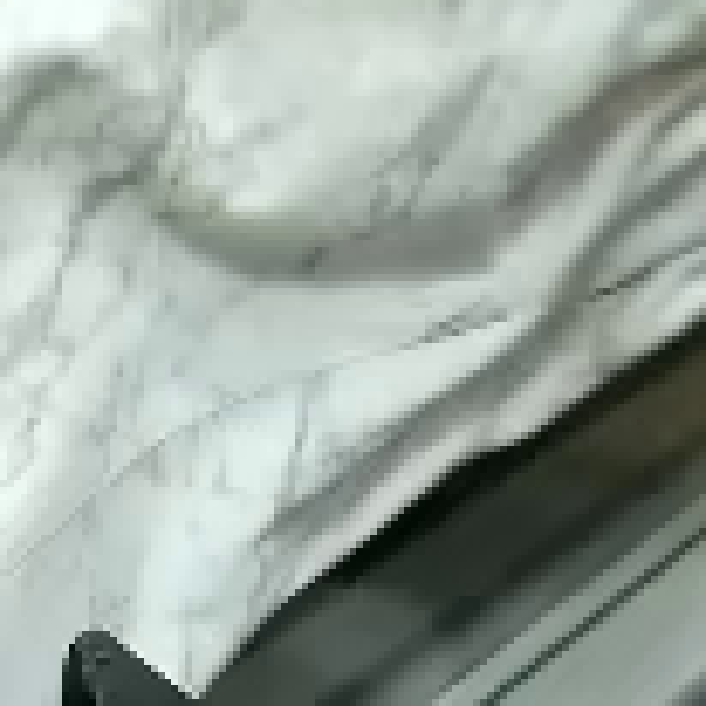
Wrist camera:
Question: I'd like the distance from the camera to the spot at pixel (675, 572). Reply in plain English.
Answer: Roughly 48.6 cm.

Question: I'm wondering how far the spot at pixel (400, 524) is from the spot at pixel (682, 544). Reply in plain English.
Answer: It's about 12.3 cm.

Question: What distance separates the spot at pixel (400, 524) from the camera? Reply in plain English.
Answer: The camera is 40.1 cm from the spot at pixel (400, 524).

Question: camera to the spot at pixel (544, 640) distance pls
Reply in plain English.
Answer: About 44.3 cm from the camera.

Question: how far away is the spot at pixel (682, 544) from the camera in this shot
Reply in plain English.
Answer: The camera is 48.9 cm from the spot at pixel (682, 544).

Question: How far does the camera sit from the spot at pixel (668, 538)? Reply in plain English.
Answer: It's about 48.3 cm away.

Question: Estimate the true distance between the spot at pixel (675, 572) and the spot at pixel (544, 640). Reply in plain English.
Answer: I'd say 6.2 cm.

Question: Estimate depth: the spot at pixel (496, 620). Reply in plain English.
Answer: It's 43.1 cm away.

